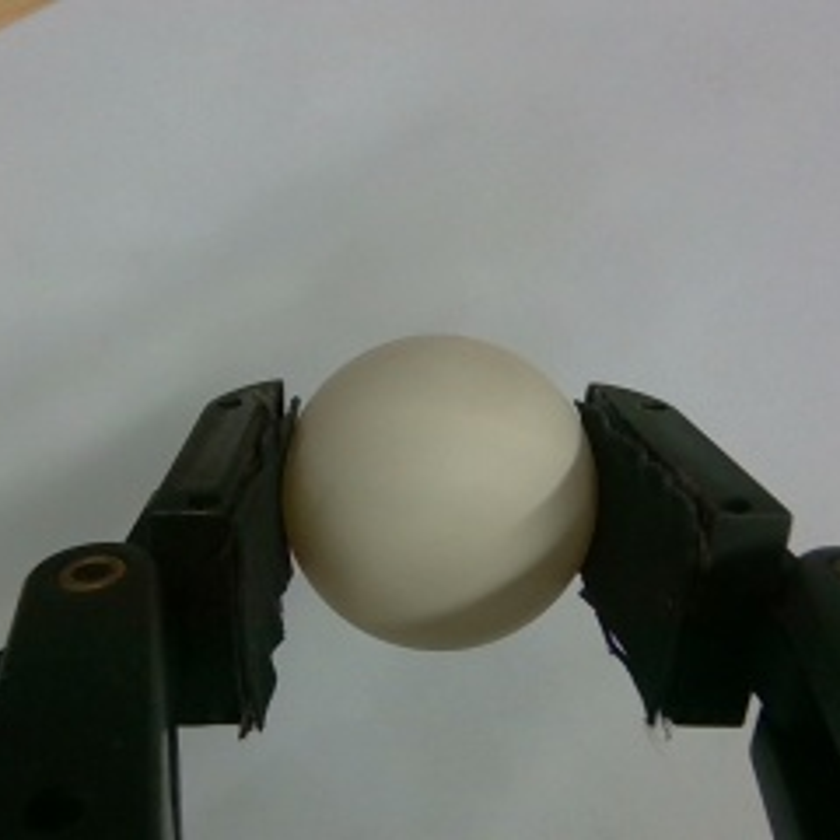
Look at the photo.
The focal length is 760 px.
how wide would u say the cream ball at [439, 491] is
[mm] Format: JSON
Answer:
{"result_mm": 37}
